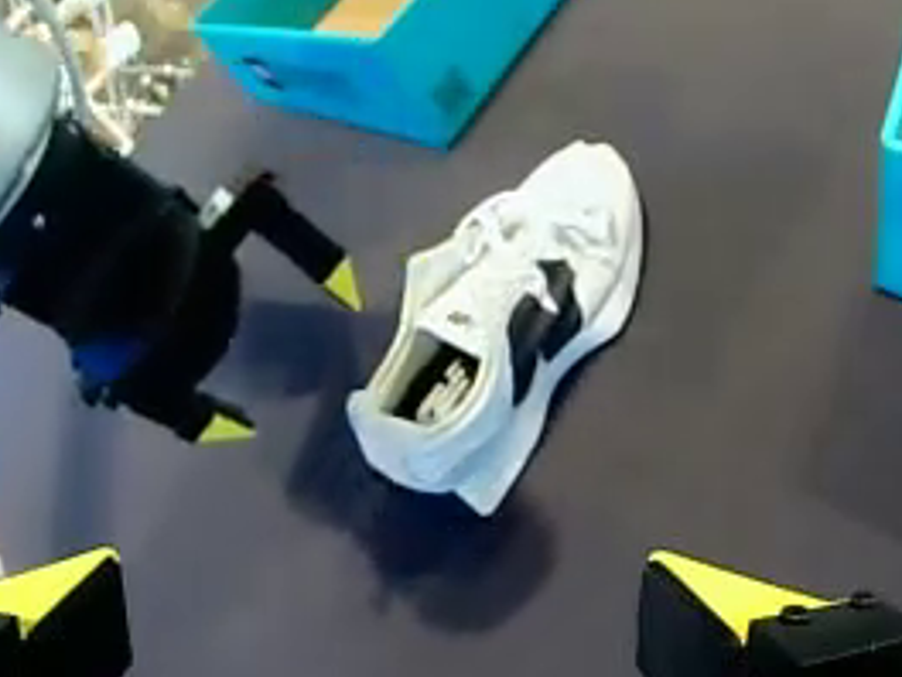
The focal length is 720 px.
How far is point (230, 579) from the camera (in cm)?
54.5
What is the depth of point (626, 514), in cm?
41.9
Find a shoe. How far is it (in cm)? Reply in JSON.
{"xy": [531, 285], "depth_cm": 44.6}
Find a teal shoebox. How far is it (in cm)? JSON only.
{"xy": [350, 8], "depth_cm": 91.4}
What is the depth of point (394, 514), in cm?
50.5
